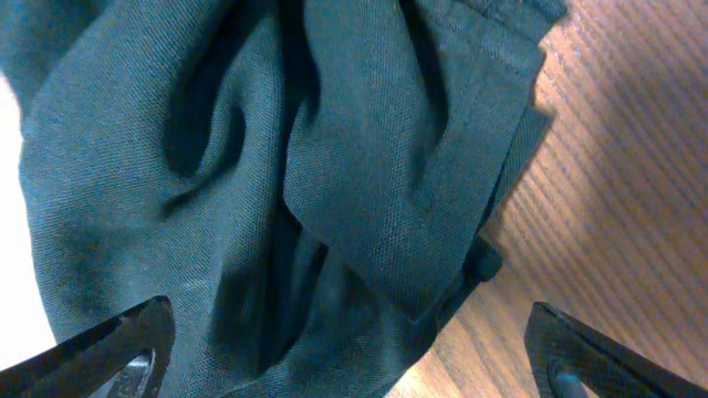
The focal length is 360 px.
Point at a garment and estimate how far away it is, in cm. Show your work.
Location: (279, 147)
Endpoints: (25, 198), (500, 198)
Size in pixels = 500 - 25 = 475 px
Actual size ≈ 14.3 cm
Depth = focal length * actual size / size in pixels = 360 * 14.3 / 475 = 10.8 cm
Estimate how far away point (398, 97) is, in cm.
9.9
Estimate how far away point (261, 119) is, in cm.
10.9
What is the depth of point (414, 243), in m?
0.10
